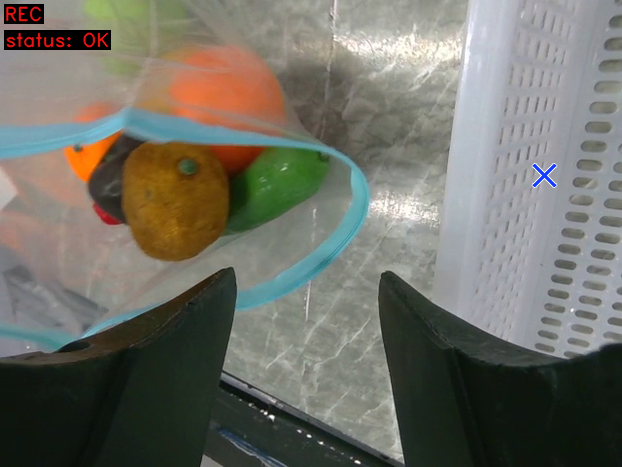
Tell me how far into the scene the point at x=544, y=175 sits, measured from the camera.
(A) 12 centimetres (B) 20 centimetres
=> (B) 20 centimetres
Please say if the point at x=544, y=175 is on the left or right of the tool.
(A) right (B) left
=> (A) right
